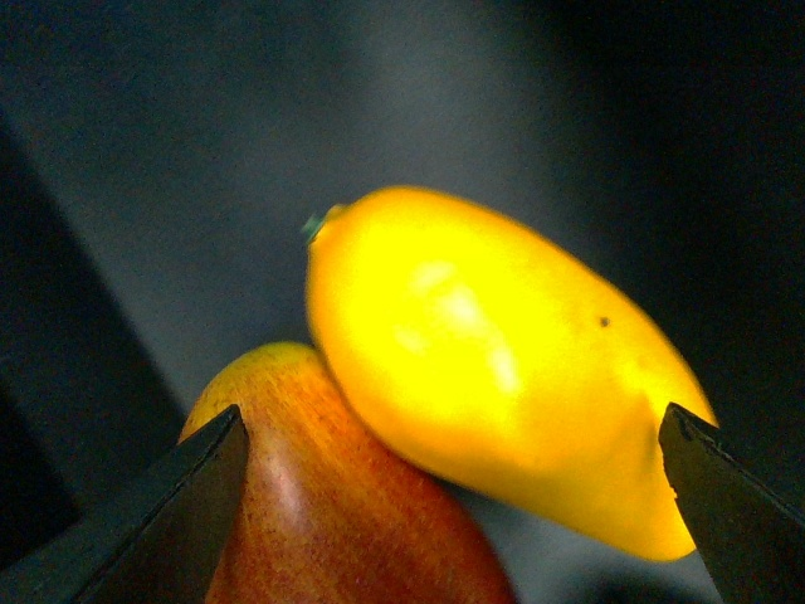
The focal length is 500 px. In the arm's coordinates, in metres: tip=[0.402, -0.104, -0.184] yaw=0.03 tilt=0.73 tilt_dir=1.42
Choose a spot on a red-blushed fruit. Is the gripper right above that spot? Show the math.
Red-blushed fruit: at (327, 503)
Going straight down, the gripper lands at: (442, 420)
Error right in the image ≈ -0.023 m
Error up in the image ≈ -0.016 m
Image right, in the arm's axes = (cos(yaw), sin(yaw)) = (cos(0.03), sin(0.03)) = (1.000, 0.030)
Image up, in the arm's axes = (-sin(yaw), cos(yaw)) = (-0.030, 1.000)
Move = error right × image right + error up × image up = -0.023 × (1.000, 0.030) + (-0.016) × (-0.030, 1.000) = (-0.023, -0.017) m
Goal = tip + move = (0.402, -0.104) + (-0.023, -0.017) = (0.379, -0.121) m
Length of the move = √((-0.023)² + (-0.017)²) = 0.029 m
Lined up (within 0.02 m)? 0.029 ≥ 0.02, so no
